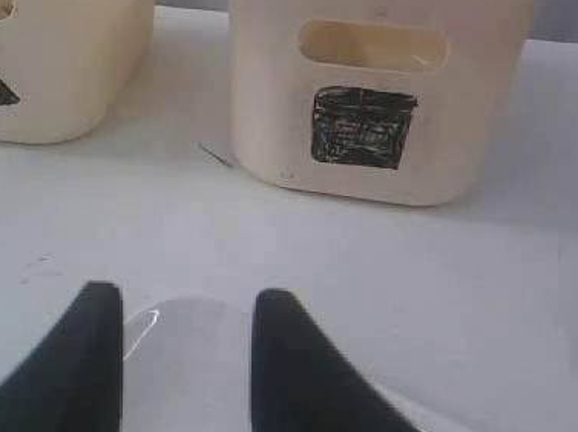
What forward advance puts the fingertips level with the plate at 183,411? That'd be 167 mm.
